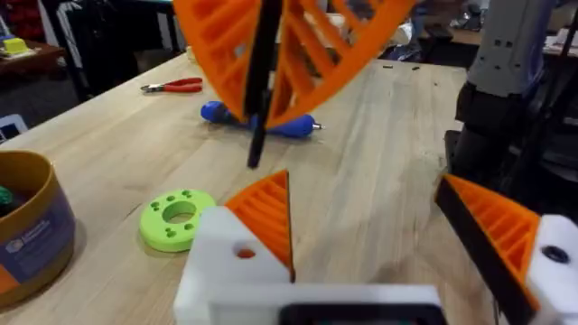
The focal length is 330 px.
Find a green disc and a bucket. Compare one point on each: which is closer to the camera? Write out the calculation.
Green disc: pixel (177, 217), depth ≈ 39.9 cm
Bucket: pixel (36, 225), depth ≈ 28.8 cm
Compare the depths: 28.8 < 39.9
Closer: bucket
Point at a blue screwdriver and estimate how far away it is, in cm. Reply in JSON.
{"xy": [218, 114], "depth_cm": 58.4}
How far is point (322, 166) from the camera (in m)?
0.494
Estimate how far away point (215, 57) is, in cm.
13.1
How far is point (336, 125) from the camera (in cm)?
60.1
